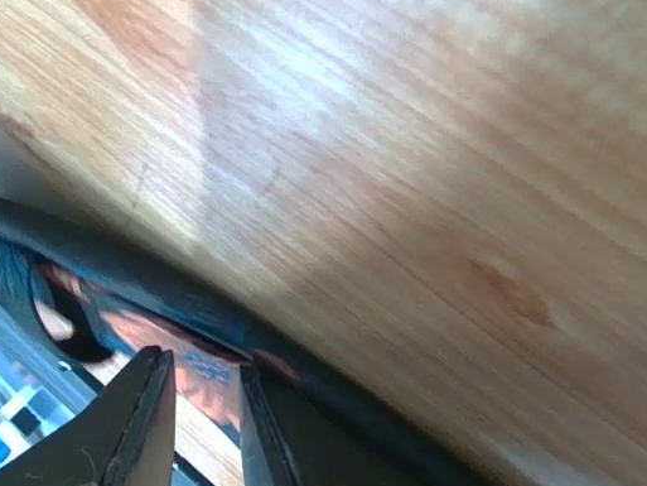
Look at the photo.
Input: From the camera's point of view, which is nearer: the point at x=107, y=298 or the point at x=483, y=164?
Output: point at x=483, y=164
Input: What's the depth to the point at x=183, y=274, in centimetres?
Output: 14.4
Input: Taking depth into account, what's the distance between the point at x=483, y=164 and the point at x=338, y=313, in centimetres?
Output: 4.6
